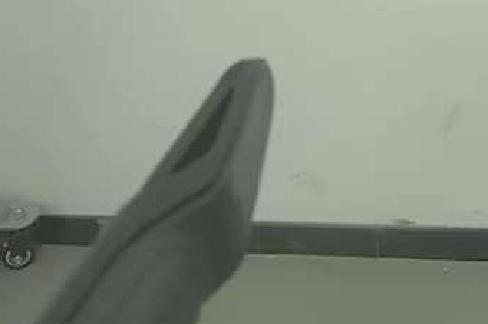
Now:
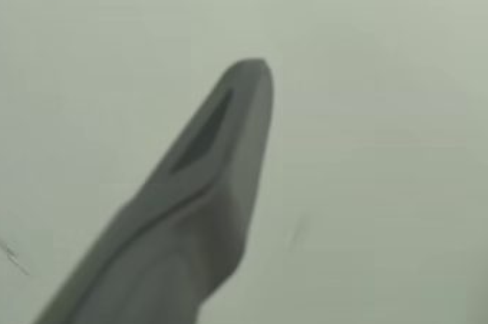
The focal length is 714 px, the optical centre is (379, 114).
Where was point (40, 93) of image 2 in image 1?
[254, 2]
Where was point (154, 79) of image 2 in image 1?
out of view
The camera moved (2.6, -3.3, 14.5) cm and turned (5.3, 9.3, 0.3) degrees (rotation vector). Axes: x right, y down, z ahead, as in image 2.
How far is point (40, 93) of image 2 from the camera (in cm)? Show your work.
Match in image 1: (254, 2)
Lens distortion: small
Without the rotation = (254, 2) rotated by (-5.3, -9.3, -0.3) degrees = (131, 67)
Parallax in x = 131 - 40 = 91 px
Pixels from centre = 131 - 379 = -248 px
Depth = (focal length * move right - pixels from centre * move ahead) / parallax = (714 * 2.6 - (-248) * 14.5) / 91 = (1856.4 - (-3596)) / 91 = 5452.4 / 91 = 59.9 cm
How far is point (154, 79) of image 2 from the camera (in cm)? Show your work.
Match in image 1: out of view, so can't triangulate
Depth by eye: about 58.2 cm
